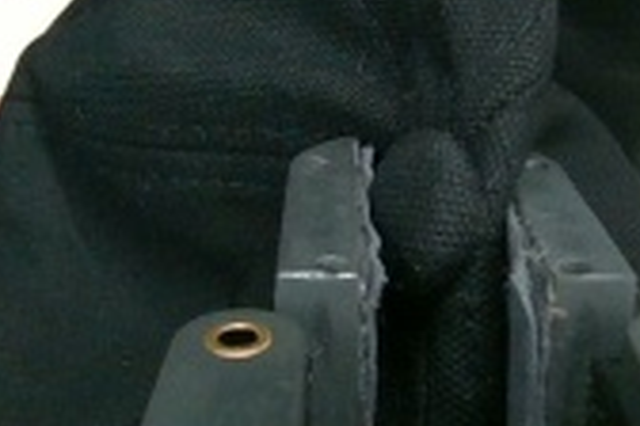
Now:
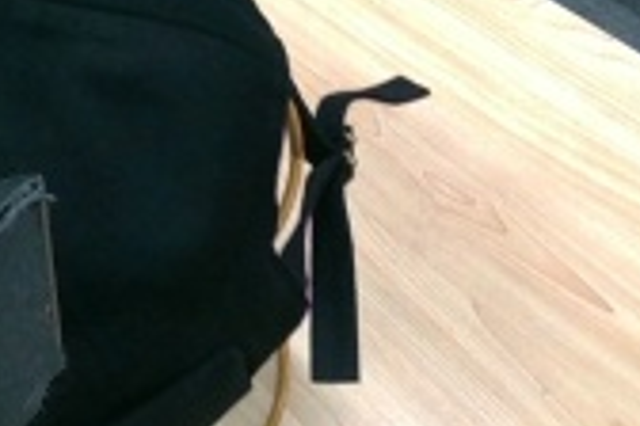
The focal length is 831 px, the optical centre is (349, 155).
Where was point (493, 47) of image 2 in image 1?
out of view
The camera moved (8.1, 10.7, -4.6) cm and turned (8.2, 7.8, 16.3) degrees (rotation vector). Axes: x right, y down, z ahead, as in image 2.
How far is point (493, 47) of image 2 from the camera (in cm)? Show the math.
Match in image 1: out of view, so can't triangulate
Estimated depth ≈ 56.5 cm
